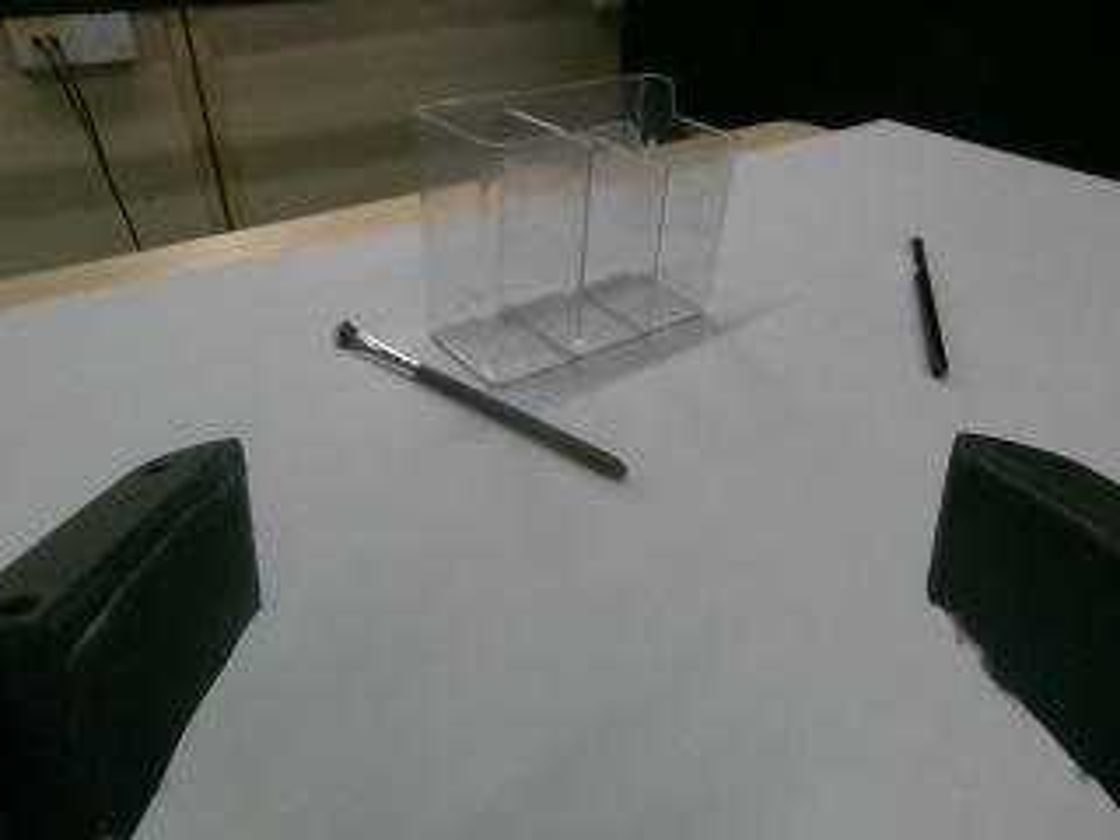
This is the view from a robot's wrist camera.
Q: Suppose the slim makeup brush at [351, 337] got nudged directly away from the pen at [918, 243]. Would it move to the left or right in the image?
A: left
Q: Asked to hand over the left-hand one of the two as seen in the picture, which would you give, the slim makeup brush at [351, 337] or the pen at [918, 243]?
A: the slim makeup brush
